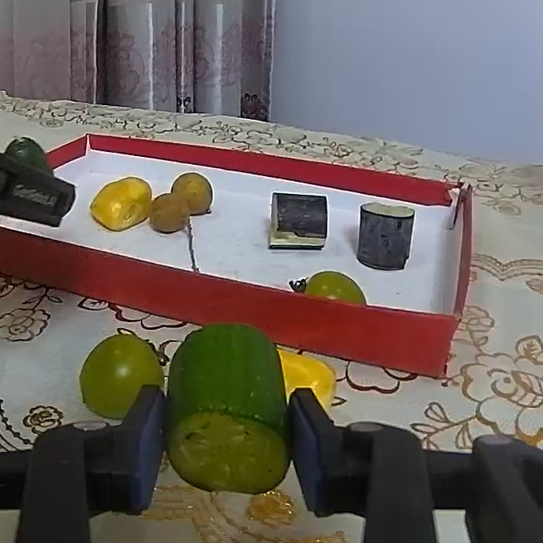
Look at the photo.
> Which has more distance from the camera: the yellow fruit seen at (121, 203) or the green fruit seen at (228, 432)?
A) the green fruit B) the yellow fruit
B) the yellow fruit
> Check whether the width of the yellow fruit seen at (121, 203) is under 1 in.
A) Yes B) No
B) No
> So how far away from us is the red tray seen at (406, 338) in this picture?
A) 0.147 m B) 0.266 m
B) 0.266 m
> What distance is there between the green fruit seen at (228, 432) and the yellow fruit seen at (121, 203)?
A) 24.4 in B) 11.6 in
B) 11.6 in
